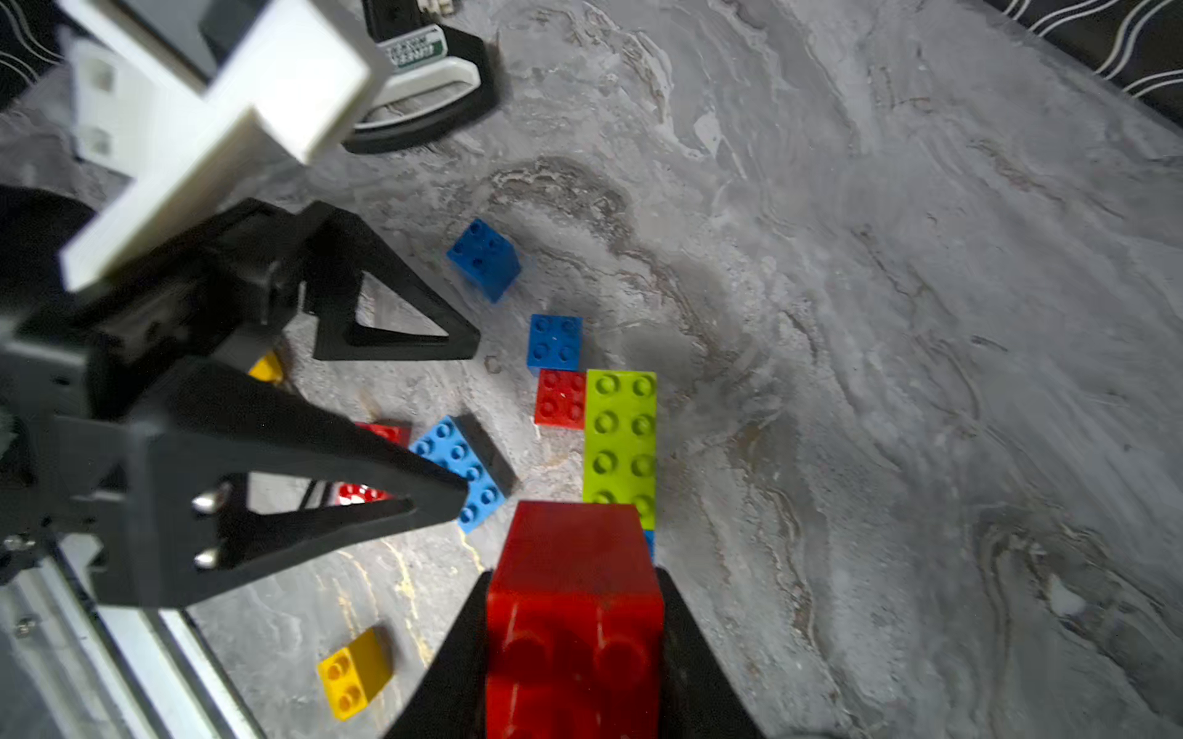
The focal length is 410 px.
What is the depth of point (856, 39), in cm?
32.7
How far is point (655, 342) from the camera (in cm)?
29.0
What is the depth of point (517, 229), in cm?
31.1
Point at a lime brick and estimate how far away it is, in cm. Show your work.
Location: (621, 393)
Edges: (585, 449), (655, 450)
Apparent size = √((655 - 585)² + (450 - 449)²) = 70 px
Actual size ≈ 3.1 cm
Depth = focal length · actual size / apparent size = 410 · 3.1 / 70 = 18.2 cm
